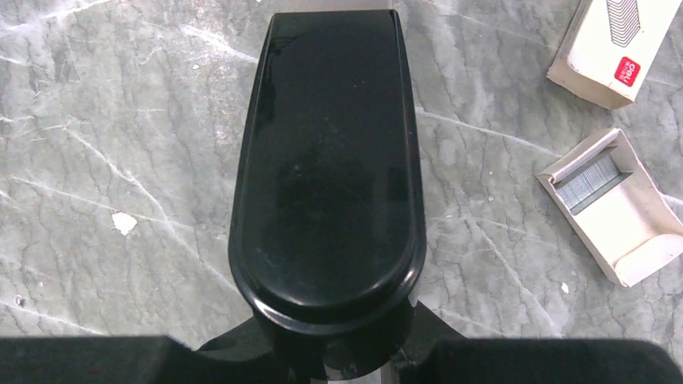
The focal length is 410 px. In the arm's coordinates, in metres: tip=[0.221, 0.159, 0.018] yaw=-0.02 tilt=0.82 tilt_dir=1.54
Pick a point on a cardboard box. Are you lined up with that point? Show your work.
Cardboard box: at (634, 233)
Spot straight below the gripper: (356, 266)
Error right in the picture ≈ 0.110 m
Error up in the picture ≈ 0.013 m
Picture right, in the arm's axes = (cos(yaw), sin(yaw)) = (cos(-0.02), sin(-0.02)) = (1.000, -0.020)
Picture up, in the arm's axes = (-sin(yaw), cos(yaw)) = (0.020, 1.000)
Move = error right × picture right + error up × picture up = 0.110 × (1.000, -0.020) + 0.013 × (0.020, 1.000) = (0.110, 0.011) m
Target = tip + move = (0.221, 0.159) + (0.110, 0.011) = (0.331, 0.170) m
Distance to move = √(0.110² + 0.011²) = 0.111 m
Lined up (within 0.02 m)? 0.111 ≥ 0.02, so no
